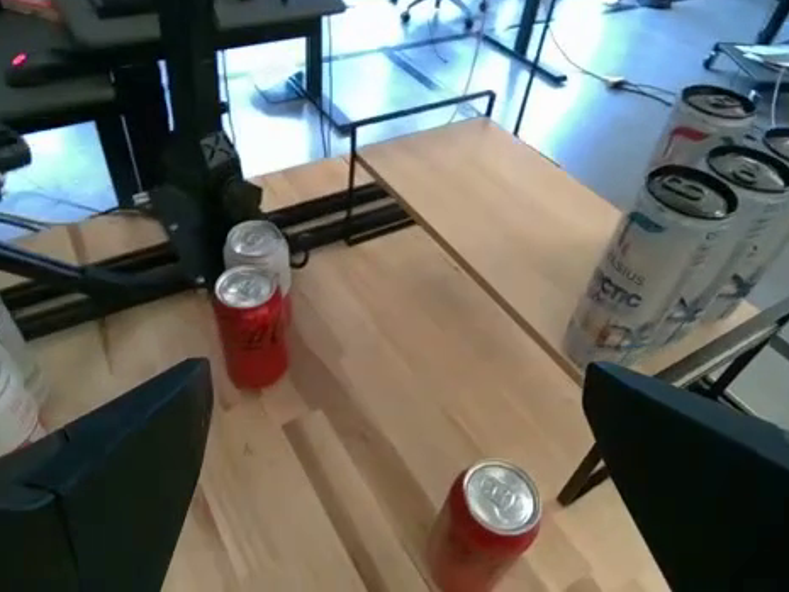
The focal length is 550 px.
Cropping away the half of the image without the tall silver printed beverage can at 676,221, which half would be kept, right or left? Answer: Right
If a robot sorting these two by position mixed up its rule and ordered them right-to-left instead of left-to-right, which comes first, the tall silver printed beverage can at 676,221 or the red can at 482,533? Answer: The tall silver printed beverage can
